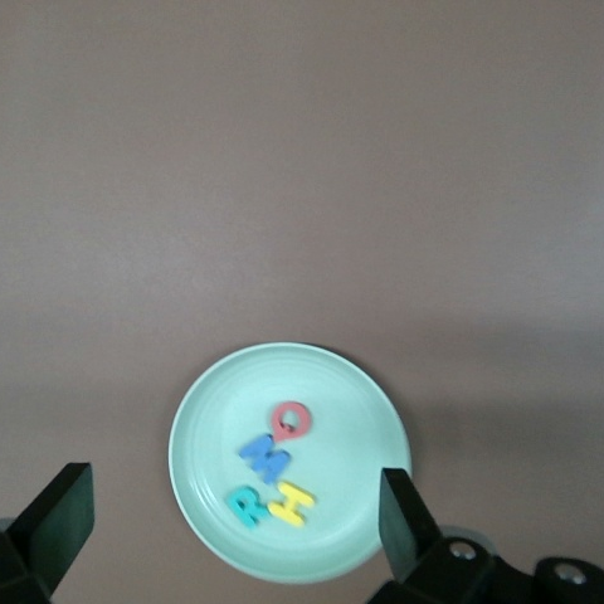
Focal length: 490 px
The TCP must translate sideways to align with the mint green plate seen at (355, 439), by 8.4 centimetres right.
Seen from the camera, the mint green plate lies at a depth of 41.4 centimetres.
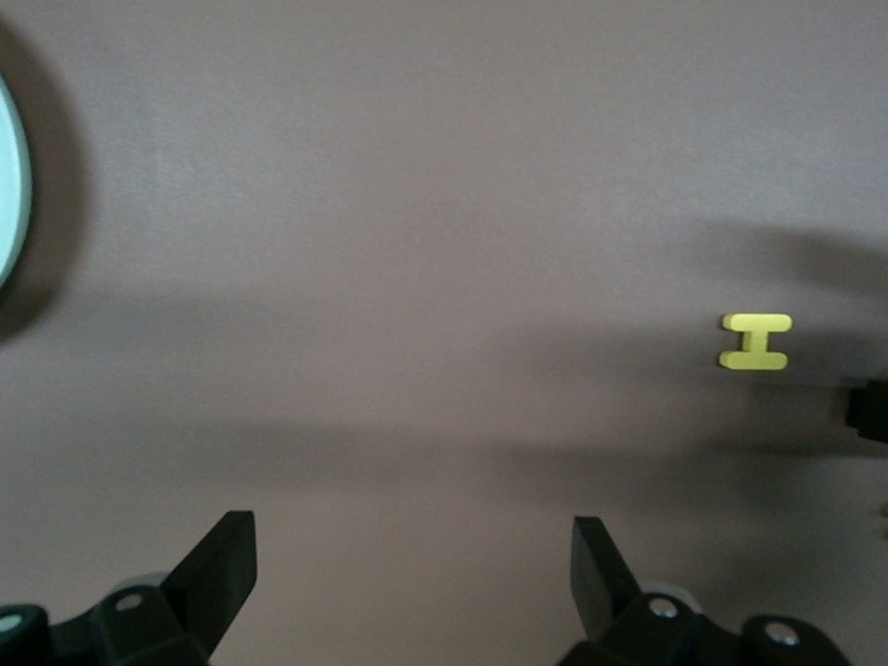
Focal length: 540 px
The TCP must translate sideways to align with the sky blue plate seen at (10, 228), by 19.8 centimetres left.
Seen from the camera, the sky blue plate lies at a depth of 25.3 centimetres.
